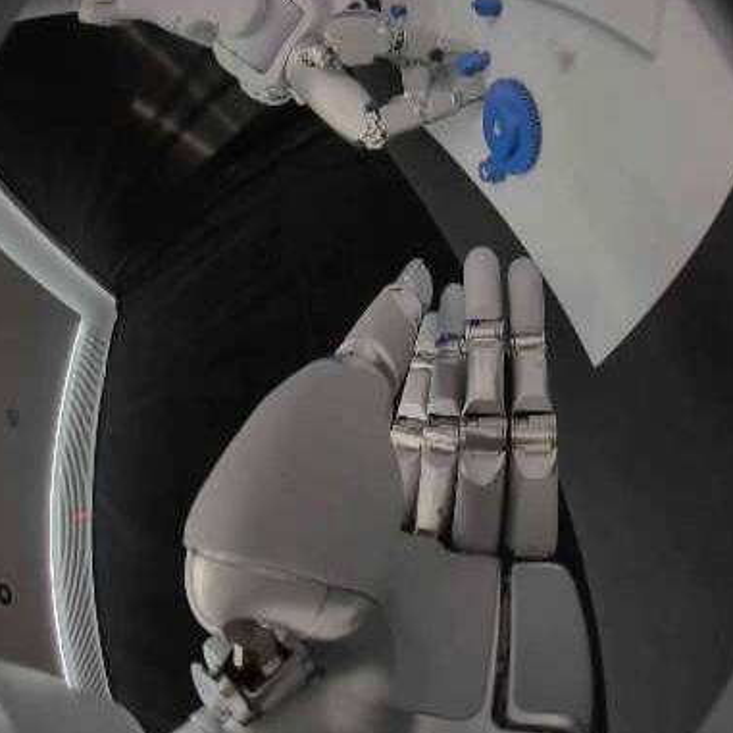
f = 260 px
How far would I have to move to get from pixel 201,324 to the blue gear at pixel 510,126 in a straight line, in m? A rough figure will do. Approx. 1.13 m
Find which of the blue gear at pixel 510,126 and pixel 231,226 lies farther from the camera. Pixel 231,226
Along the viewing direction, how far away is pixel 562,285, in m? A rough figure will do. Approx. 0.18 m
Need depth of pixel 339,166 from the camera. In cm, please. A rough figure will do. Approx. 100 cm
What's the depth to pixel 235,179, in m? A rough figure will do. Approx. 1.05 m
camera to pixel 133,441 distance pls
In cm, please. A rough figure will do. Approx. 88 cm
